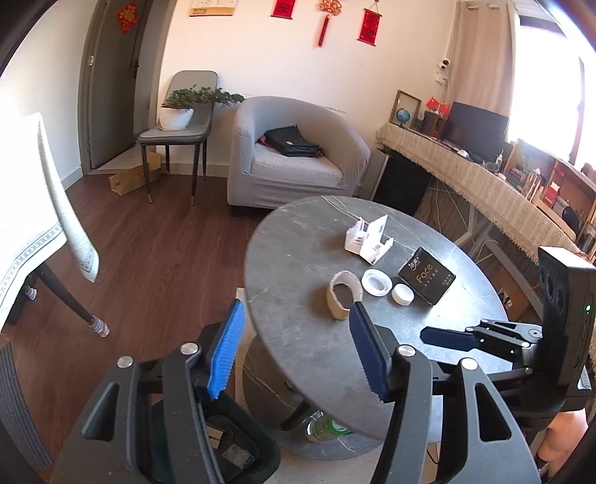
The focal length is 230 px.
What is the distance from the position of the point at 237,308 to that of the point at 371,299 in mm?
206

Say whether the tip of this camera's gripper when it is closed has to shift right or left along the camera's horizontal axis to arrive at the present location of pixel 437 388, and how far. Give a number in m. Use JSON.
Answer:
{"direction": "right", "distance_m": 0.055}

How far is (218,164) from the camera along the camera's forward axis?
1.598 meters

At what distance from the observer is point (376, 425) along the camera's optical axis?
0.146m

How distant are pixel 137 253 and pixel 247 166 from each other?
68.0cm

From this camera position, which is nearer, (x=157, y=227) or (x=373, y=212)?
(x=373, y=212)

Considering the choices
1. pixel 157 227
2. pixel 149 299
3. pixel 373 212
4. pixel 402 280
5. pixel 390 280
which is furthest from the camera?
pixel 157 227

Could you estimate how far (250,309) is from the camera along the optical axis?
0.225 meters

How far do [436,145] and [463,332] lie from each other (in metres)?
1.295

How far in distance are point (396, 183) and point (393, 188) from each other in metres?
0.052

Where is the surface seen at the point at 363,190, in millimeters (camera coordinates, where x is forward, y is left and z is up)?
(1797, -557, 466)

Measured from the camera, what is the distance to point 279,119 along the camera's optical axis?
4.411 ft

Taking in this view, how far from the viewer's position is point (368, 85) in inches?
52.95

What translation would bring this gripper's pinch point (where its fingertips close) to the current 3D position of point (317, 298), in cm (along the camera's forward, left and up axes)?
(12.5, -2.5, -2.4)

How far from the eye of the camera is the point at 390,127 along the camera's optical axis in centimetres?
148.0

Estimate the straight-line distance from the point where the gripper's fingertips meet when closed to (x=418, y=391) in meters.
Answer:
0.086

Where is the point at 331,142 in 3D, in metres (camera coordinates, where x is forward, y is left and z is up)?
(1.273, -0.214, 0.631)

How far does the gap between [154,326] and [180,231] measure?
566 mm

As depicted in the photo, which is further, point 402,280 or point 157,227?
point 157,227

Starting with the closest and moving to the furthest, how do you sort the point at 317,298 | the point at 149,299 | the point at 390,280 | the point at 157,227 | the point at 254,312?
the point at 254,312
the point at 317,298
the point at 390,280
the point at 149,299
the point at 157,227

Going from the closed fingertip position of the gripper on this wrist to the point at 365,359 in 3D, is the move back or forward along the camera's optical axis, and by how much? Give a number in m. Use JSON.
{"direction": "back", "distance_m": 0.042}

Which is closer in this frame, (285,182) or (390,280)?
(390,280)

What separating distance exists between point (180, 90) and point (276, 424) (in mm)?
1531

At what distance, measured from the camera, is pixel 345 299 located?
10.35 inches

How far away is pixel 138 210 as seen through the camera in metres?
1.145

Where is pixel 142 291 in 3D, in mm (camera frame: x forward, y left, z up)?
(755, 617, -178)

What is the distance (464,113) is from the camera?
1.154m
